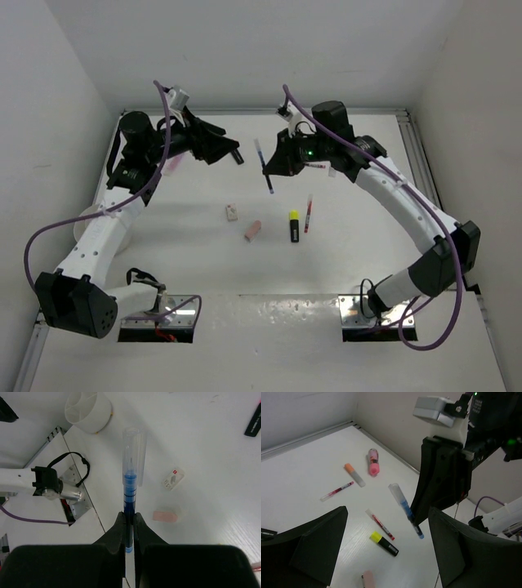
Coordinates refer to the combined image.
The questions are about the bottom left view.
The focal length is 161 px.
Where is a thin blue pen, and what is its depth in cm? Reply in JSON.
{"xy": [130, 486], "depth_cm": 11.6}
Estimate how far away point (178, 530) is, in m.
0.404
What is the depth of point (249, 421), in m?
0.370
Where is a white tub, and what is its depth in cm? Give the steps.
Pixel: (88, 410)
Opposite edges: (64, 412), (111, 412)
Apparent span = 111 − 64 = 47 px
True span ≈ 16.3 cm
Distance from the camera = focal length × true span ÷ apparent span = 161 × 16.3 ÷ 47 = 55.8 cm
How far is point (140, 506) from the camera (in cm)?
46.4
